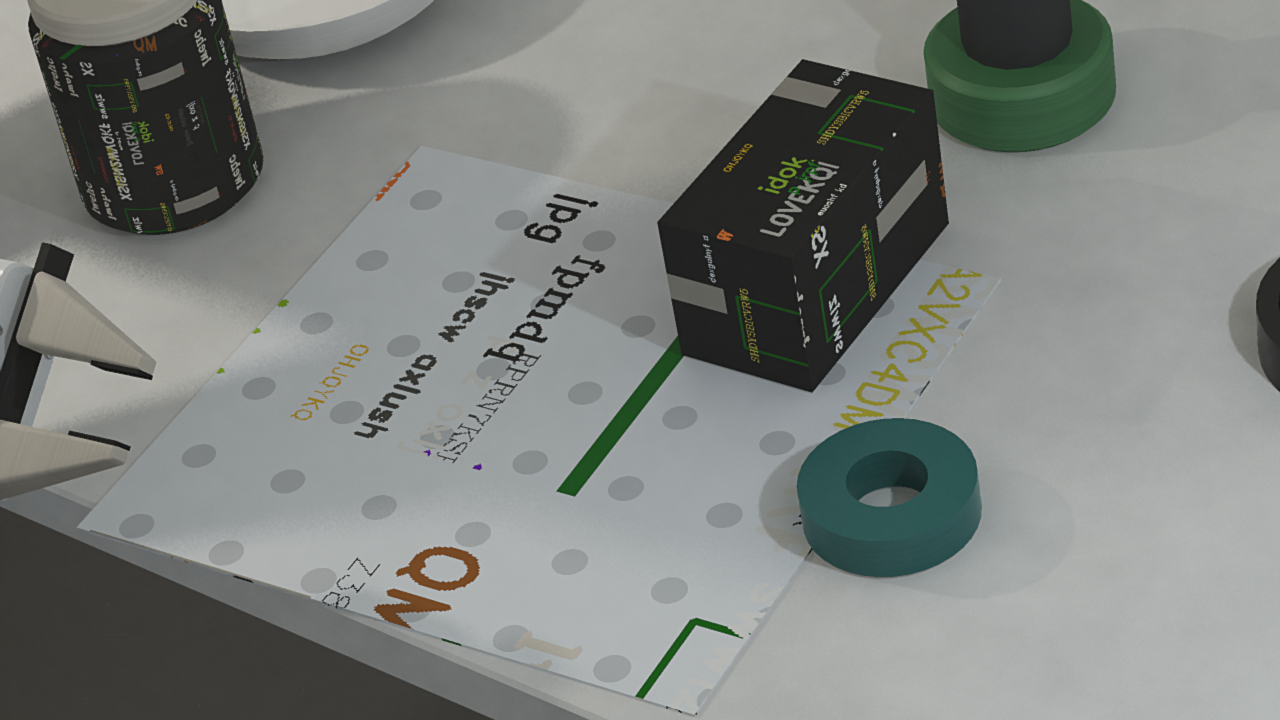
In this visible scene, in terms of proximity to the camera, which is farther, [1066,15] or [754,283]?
[1066,15]

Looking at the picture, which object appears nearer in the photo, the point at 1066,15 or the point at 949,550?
the point at 949,550

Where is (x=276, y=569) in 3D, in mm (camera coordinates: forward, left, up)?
(1421, 144, -83)

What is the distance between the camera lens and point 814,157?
145.5 cm

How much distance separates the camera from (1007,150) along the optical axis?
155.4cm

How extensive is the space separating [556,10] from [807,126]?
0.258 m

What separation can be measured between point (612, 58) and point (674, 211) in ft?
0.763

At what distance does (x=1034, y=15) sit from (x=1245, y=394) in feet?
0.685

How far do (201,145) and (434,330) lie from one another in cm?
14.5

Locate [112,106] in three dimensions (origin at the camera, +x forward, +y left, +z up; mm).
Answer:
(1553, 229, 110)

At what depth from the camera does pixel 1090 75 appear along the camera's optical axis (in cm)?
154.1

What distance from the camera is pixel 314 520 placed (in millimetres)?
1440

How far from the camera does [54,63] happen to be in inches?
61.03

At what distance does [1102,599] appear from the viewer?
4.404 feet

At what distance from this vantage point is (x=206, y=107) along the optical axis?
1.570 meters

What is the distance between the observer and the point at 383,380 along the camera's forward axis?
4.926ft

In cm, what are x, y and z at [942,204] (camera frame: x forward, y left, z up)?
(151.4, -12.8, 6.6)

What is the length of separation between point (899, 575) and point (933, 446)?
57mm

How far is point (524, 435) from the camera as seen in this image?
146.1cm

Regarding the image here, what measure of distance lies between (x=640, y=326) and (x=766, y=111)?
105mm

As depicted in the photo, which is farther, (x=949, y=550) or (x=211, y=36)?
(x=211, y=36)
